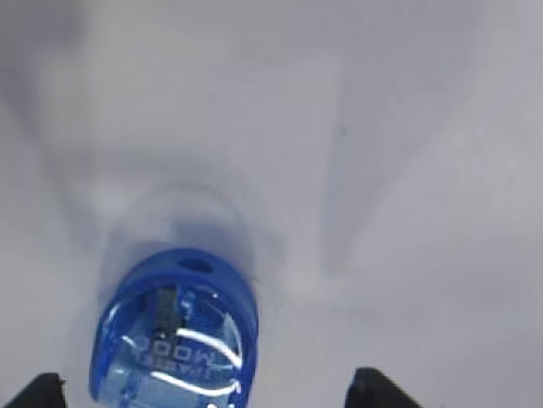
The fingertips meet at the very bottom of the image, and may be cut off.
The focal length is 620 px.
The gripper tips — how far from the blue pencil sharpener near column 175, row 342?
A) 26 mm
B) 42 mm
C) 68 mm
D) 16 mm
D
